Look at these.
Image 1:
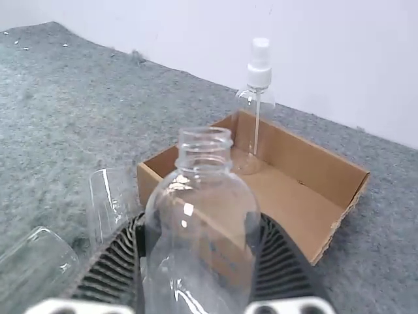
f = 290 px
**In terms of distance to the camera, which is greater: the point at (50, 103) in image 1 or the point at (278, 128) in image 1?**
the point at (50, 103) in image 1

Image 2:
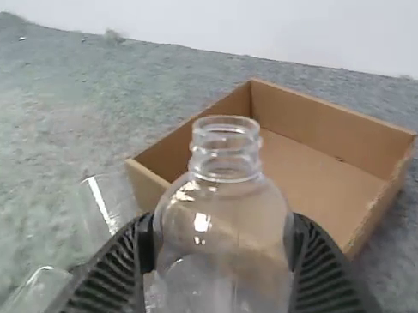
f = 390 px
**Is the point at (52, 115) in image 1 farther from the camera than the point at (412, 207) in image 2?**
yep

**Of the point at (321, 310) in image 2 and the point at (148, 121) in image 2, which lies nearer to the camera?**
the point at (321, 310) in image 2

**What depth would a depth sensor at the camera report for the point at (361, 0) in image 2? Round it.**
approx. 44 centimeters

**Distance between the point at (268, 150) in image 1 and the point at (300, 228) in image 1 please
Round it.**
approx. 11 centimeters

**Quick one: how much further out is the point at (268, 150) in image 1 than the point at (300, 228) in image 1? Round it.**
approx. 6 centimeters

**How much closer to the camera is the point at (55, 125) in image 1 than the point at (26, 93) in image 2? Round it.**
9 centimeters

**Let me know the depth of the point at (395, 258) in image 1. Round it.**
approx. 31 centimeters

